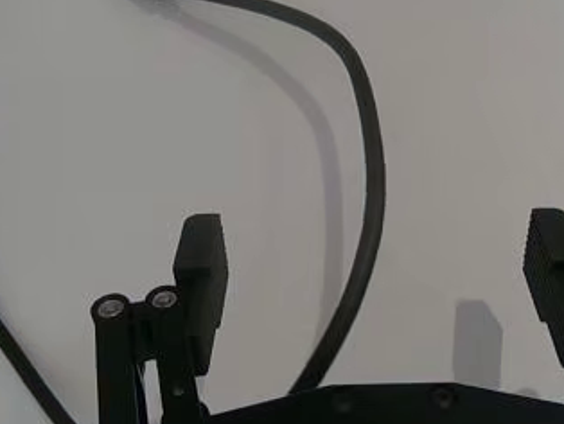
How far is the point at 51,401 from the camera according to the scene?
22.0 centimetres

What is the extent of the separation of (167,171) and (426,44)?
9.9cm

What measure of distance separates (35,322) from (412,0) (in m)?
0.17

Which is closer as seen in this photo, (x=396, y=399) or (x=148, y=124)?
(x=396, y=399)

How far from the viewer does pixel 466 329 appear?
0.663 feet

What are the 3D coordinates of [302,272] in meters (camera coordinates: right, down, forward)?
(0.007, 0.018, 0.218)

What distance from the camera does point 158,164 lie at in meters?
0.24

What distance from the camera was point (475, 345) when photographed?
200 millimetres

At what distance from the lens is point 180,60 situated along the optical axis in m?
0.26

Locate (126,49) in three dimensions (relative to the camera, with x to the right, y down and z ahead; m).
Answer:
(-0.057, -0.060, 0.265)

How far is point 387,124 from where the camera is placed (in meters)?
0.23

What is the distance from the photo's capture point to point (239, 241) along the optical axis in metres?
0.23

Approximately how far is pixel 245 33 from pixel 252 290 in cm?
9.7

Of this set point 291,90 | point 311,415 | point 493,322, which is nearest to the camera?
point 311,415

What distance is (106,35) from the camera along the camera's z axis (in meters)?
0.27

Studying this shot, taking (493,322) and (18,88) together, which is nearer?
(493,322)

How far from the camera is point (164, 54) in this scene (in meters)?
0.26

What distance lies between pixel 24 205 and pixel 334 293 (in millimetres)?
112

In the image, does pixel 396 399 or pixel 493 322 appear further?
pixel 493 322

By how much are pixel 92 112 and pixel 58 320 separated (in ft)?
0.24

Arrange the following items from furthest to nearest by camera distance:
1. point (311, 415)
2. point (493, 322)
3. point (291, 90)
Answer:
point (291, 90)
point (493, 322)
point (311, 415)

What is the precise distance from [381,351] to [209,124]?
0.10m

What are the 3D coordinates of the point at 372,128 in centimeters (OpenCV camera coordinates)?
(3.0, -2.8, 23.3)
